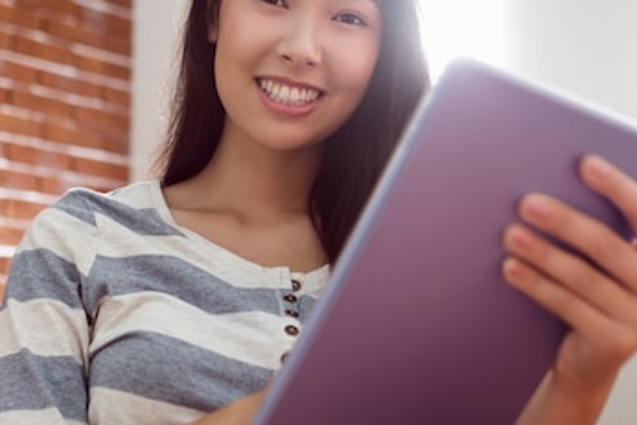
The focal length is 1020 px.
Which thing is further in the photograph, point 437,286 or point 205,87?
point 205,87

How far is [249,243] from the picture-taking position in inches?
40.2

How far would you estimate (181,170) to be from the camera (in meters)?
1.14

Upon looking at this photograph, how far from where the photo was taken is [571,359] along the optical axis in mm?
669

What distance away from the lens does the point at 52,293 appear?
88 centimetres

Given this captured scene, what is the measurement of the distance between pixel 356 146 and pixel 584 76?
1536 mm

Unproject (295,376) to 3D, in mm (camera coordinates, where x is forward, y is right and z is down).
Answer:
(579, -13, 93)

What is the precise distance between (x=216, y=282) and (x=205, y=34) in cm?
37

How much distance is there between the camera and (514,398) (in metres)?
0.71

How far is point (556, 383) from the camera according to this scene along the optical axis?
0.70 m

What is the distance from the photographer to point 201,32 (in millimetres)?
1183

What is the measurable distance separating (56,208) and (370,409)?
0.43m

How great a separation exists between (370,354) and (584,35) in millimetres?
2088

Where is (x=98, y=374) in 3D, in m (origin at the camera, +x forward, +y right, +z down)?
(0.86, -0.19, 0.14)

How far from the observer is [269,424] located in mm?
606

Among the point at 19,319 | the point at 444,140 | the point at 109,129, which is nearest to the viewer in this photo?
the point at 444,140

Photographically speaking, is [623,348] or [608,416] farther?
[608,416]

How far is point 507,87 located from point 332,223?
54cm

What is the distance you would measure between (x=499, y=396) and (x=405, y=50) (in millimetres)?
476

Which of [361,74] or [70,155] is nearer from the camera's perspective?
[361,74]

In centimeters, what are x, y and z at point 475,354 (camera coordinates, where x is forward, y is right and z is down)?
(65, 10, 9)

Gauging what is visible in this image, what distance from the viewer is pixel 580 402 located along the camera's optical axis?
0.70 m

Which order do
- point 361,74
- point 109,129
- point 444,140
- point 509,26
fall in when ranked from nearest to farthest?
1. point 444,140
2. point 361,74
3. point 509,26
4. point 109,129
